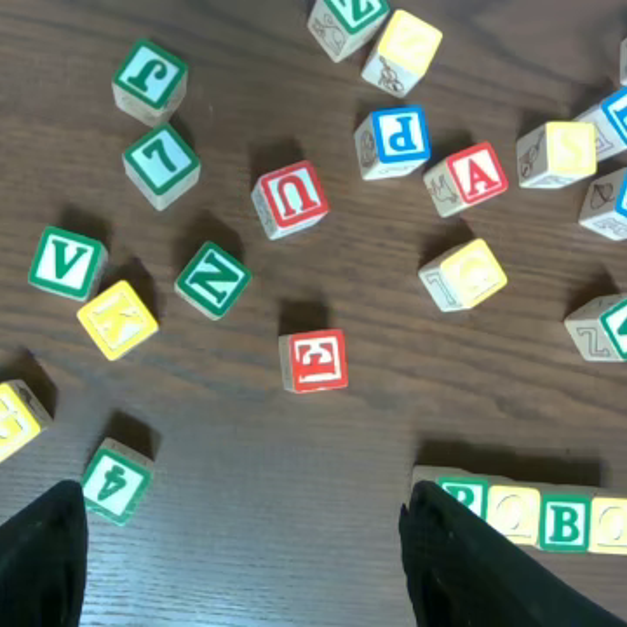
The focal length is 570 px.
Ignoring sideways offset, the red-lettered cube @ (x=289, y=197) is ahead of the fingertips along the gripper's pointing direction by 22.5 cm.
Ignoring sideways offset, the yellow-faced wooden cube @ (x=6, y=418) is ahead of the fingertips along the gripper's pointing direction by 15.2 cm.
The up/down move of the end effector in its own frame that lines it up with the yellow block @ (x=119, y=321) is 5.6 cm down.
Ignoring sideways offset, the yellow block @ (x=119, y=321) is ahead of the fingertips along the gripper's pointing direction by 18.2 cm.
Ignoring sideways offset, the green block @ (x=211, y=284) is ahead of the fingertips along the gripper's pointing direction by 19.7 cm.
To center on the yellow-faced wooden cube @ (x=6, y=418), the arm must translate left.
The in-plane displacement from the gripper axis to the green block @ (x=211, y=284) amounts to 1.5 cm left and 4.2 cm down.
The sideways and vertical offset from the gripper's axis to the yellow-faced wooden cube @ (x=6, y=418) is 11.4 cm left and 9.4 cm down.
